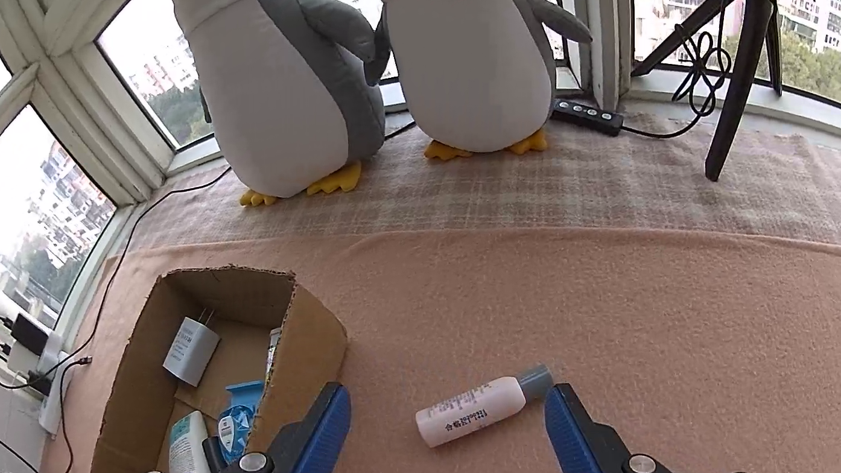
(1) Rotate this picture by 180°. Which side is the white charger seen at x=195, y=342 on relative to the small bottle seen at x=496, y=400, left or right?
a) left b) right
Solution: b)
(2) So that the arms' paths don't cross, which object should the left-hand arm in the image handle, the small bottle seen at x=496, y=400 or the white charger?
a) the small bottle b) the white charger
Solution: b)
